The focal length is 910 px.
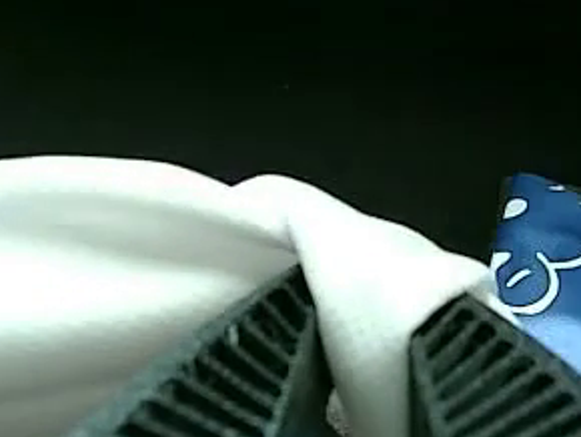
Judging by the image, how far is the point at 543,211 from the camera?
0.38 metres

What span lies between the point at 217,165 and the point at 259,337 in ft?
0.95

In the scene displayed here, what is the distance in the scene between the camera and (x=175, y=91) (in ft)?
1.35

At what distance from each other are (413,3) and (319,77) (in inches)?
2.53

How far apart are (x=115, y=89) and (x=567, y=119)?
0.677ft

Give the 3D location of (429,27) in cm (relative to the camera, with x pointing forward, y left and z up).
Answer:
(42.9, -6.7, 9.2)

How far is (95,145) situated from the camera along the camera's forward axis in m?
0.40

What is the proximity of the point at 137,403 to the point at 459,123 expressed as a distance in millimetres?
328

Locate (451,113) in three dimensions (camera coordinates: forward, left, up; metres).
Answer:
(0.411, -0.074, 0.048)

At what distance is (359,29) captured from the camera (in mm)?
427

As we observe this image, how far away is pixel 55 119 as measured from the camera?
40.4 cm

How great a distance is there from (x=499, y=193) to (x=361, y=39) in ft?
0.33

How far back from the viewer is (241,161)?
39.9cm

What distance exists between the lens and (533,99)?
41.6 cm

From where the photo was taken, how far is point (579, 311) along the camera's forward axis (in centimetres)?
36.0

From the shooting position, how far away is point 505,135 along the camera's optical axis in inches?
16.06

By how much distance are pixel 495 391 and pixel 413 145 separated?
0.31m

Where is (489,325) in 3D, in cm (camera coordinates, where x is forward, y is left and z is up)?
(11.2, -2.5, -1.3)
